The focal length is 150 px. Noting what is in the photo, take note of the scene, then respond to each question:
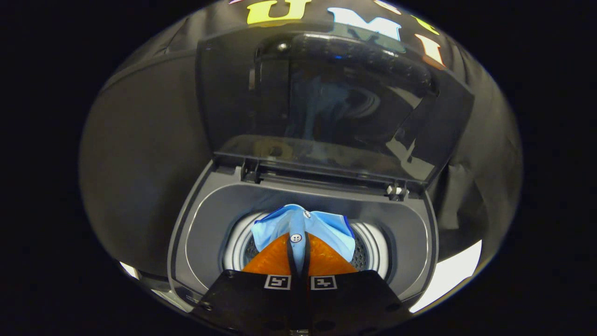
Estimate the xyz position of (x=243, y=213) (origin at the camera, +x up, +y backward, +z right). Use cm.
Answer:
(-7.8, -21.7, -9.5)

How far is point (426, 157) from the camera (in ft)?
0.571

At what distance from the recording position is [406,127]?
0.489 feet

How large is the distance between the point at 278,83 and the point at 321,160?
0.130 meters

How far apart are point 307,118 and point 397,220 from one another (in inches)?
8.74

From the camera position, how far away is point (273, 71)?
12.1cm

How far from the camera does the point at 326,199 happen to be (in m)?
0.203

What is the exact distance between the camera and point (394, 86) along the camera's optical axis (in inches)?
4.39

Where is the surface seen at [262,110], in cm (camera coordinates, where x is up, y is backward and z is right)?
(8.4, -16.4, -4.9)

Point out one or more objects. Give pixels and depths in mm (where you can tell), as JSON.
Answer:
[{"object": "washer", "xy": [196, 242], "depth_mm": 130}, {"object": "lid", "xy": [326, 107], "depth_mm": 153}, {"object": "shirt", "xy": [322, 228]}, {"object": "drum", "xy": [373, 252], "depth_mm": 188}, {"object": "buttons", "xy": [295, 238]}]

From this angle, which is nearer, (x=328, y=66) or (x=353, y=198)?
(x=328, y=66)

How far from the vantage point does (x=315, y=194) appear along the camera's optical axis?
201mm

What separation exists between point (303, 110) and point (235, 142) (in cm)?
11.1

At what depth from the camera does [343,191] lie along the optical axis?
0.212 metres

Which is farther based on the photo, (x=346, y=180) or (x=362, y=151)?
(x=346, y=180)

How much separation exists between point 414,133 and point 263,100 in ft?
0.653

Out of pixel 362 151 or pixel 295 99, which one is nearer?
pixel 295 99

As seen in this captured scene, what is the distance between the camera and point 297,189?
20.7cm
